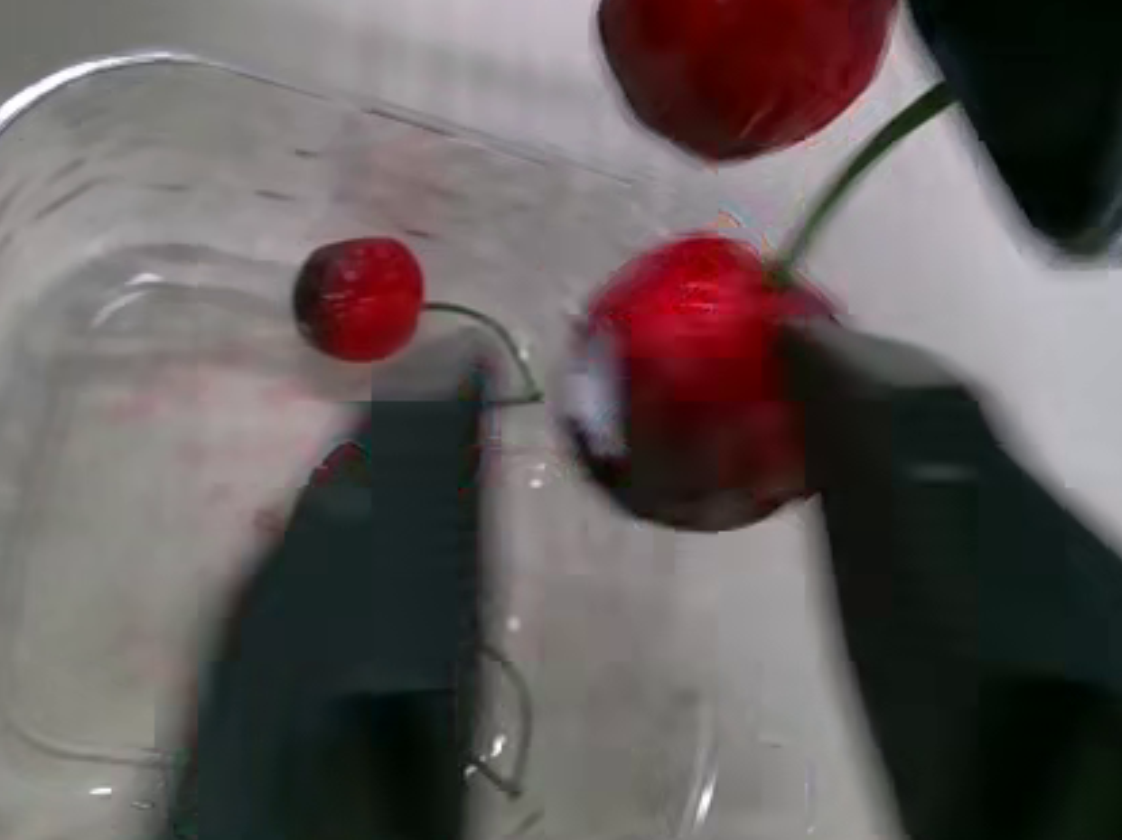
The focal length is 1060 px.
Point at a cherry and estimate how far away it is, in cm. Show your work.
Location: (361, 285)
Opposite edges: (294, 300), (421, 300)
Size in the image = 421 - 294 = 127 px
Actual size ≈ 3.0 cm
Distance from the camera = focal length · actual size / size in the image = 1060 · 3.0 / 127 = 25.0 cm
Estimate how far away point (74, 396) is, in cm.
24.9
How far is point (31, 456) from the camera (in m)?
0.242
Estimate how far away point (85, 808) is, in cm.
22.5
